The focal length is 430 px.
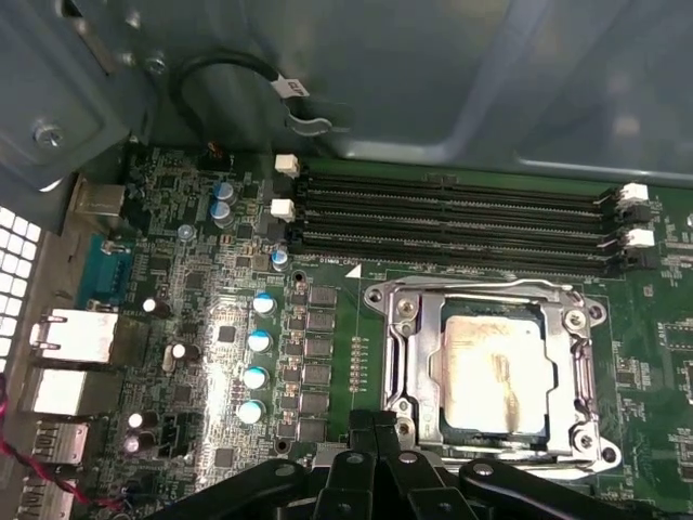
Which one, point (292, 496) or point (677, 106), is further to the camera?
point (677, 106)

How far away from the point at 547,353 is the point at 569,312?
2.0 centimetres

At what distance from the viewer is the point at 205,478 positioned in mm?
157

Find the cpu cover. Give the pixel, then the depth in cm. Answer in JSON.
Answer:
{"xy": [562, 356], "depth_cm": 16.9}

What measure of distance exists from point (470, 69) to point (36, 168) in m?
0.140

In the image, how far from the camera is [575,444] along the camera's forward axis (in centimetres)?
15.9

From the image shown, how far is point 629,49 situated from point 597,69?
1.0cm

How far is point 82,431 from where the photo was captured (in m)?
0.146

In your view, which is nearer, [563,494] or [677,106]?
[563,494]

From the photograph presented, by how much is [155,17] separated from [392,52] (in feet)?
0.241

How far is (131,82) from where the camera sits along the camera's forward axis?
13.8 cm

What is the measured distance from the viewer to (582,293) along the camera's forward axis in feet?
0.602

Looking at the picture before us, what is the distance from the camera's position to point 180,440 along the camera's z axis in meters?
0.157

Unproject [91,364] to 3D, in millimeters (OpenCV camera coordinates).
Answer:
(-86, 34, 145)

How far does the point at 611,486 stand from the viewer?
16.3cm

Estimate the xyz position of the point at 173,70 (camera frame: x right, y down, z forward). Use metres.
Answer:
(-0.058, -0.066, 0.145)

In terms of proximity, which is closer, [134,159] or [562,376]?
[562,376]

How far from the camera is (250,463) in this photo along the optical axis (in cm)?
15.9
